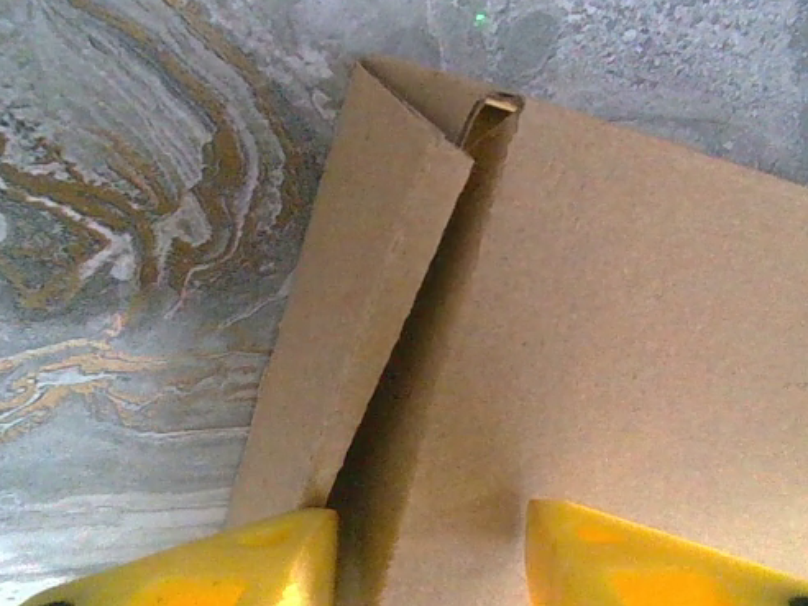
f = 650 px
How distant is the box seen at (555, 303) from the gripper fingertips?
1.5in.
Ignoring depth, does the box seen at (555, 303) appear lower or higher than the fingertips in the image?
Higher.
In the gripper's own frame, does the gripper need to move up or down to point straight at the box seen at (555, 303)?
Up.
